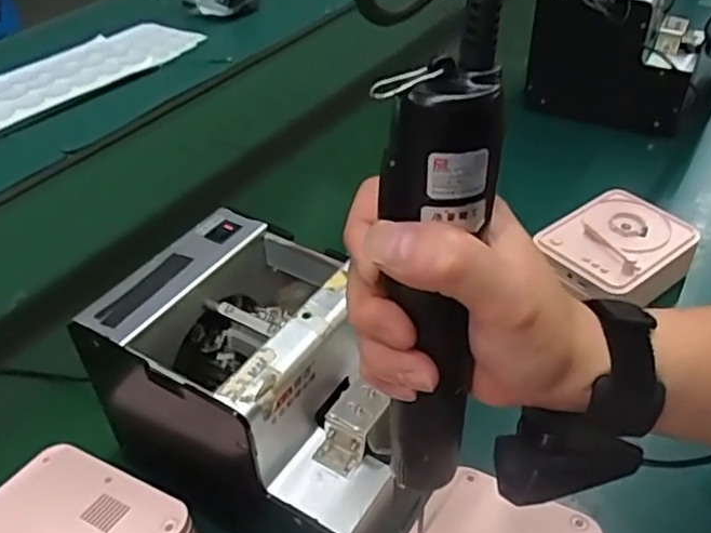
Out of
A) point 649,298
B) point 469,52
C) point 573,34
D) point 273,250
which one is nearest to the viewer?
point 469,52

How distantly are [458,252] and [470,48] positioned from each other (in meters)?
0.07

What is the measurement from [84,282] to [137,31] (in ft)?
1.97

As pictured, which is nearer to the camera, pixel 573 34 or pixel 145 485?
pixel 145 485

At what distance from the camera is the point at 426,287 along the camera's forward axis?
23.2 centimetres

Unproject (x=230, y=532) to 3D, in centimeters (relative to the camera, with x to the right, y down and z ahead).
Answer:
(-7.8, 16.6, 41.9)

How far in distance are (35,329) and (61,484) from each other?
0.753 feet

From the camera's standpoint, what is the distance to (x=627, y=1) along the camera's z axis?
715 mm

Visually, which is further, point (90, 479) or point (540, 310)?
point (90, 479)

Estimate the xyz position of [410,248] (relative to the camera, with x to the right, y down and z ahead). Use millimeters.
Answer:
(19, -6, 228)

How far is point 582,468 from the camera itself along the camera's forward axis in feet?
1.03

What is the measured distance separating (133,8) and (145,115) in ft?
1.25

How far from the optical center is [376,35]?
114.2 centimetres

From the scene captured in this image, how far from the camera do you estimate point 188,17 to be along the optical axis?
116.2 cm

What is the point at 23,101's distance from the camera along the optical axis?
92.6 centimetres

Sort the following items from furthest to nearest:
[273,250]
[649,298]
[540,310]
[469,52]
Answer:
[649,298] > [273,250] > [540,310] > [469,52]

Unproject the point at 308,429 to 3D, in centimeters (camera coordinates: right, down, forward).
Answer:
(-2.7, 9.5, 39.1)

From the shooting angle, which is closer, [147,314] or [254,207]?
[147,314]

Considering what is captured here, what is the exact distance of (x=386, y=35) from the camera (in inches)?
45.92

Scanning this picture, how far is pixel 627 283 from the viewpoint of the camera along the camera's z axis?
1.746ft

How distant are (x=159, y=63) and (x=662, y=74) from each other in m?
0.69

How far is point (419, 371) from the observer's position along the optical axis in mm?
267

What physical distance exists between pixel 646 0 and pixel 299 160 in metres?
0.43
